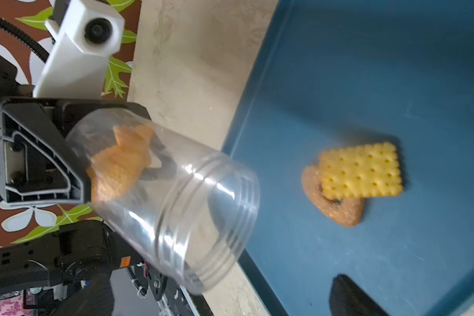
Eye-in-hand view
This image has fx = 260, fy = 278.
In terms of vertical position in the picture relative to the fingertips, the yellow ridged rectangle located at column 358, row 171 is further up.
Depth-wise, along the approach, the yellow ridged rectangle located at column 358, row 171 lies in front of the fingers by 9cm.
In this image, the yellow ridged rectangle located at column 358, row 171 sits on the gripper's right.
